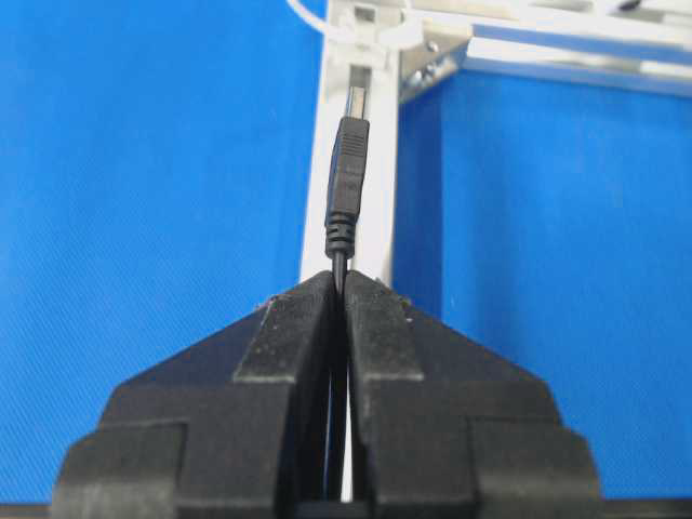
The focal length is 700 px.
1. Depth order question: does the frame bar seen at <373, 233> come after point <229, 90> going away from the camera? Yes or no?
No
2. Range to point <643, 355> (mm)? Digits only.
245
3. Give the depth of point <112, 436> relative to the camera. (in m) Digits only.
0.070
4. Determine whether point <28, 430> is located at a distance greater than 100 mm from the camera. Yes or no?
Yes
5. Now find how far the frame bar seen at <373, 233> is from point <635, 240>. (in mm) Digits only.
108
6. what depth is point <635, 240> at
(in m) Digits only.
0.266
